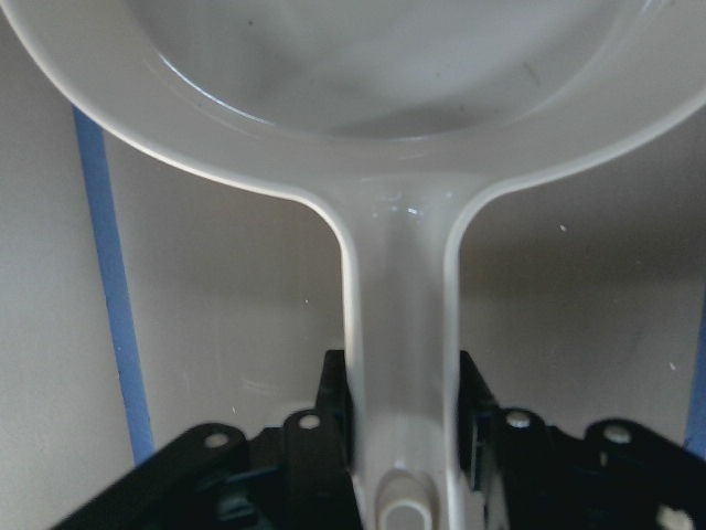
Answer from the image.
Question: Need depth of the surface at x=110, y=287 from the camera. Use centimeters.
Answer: around 20.3 cm

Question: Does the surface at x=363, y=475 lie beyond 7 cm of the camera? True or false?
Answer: true

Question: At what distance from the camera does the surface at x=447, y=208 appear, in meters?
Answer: around 0.141 m

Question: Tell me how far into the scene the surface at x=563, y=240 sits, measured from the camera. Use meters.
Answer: around 0.197 m

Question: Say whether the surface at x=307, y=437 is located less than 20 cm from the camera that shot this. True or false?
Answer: true

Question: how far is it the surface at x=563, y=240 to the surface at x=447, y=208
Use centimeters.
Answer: around 7.8 cm

